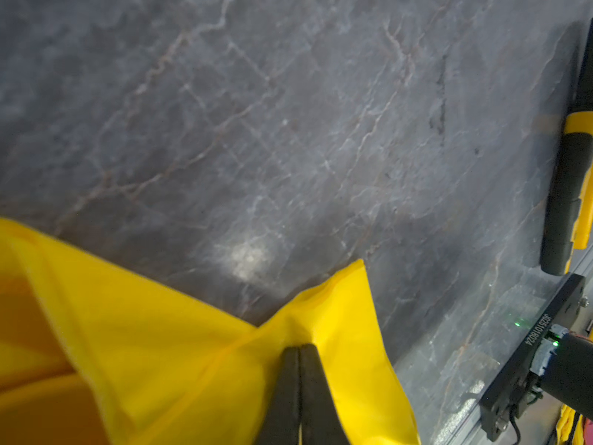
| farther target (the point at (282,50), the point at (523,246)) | The point at (523,246) |
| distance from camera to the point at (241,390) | 3.3in |
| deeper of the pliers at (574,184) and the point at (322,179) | The pliers at (574,184) |
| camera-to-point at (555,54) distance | 5.8in |
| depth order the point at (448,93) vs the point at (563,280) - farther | The point at (563,280) |
